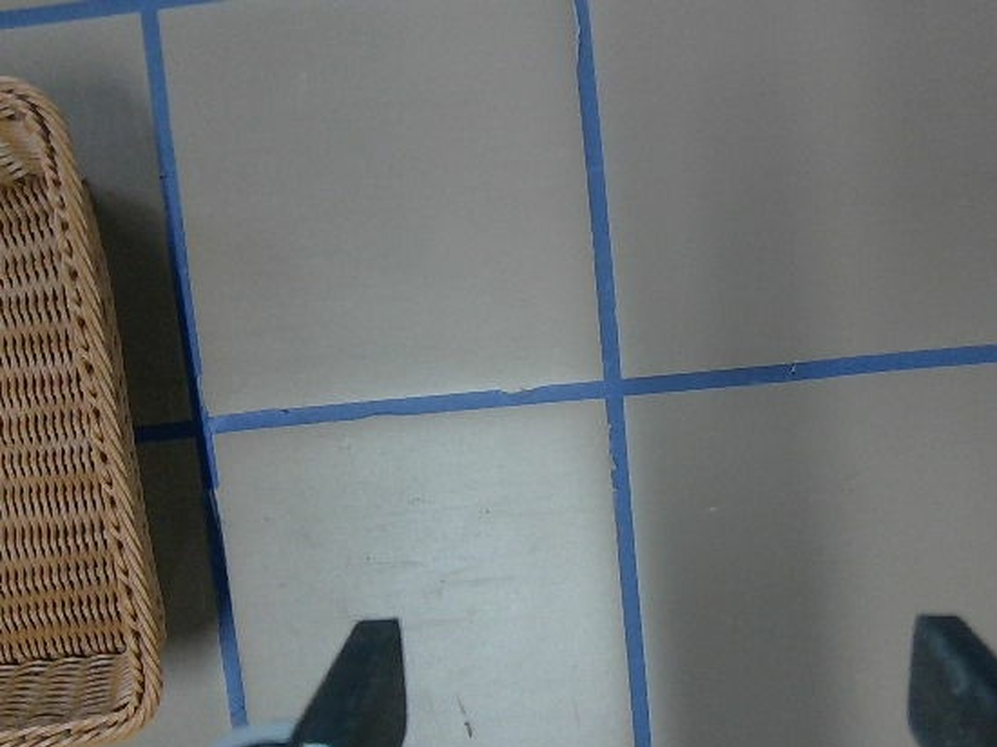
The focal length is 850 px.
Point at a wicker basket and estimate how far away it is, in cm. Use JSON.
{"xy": [82, 630], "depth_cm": 48.8}
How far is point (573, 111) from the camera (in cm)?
46.1
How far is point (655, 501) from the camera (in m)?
0.48
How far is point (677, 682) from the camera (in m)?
0.49
